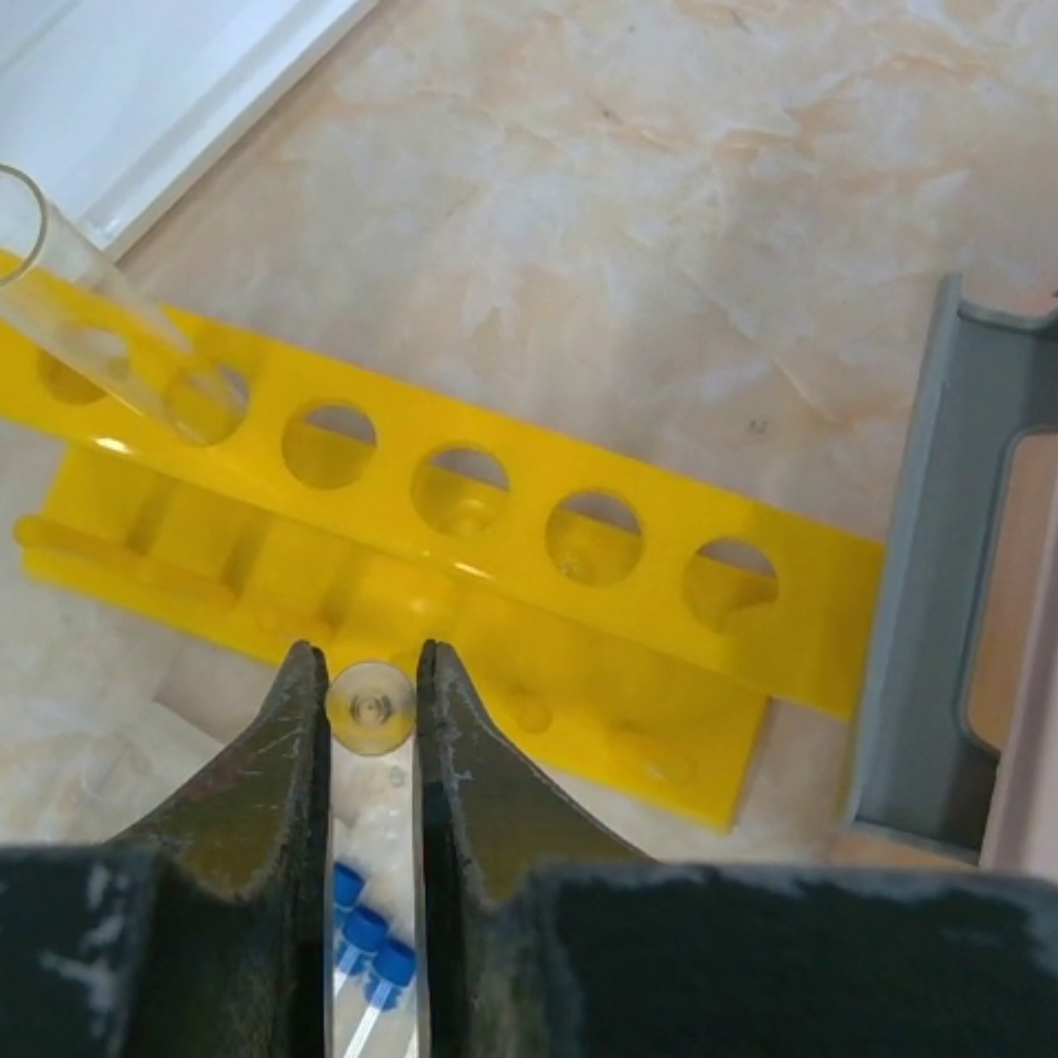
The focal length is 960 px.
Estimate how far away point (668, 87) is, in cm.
32.2
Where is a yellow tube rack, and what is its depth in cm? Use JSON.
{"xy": [393, 519], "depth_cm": 21.5}
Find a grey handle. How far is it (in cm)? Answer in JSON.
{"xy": [997, 358], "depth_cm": 18.2}
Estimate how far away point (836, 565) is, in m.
0.21
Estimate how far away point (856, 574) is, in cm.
20.6
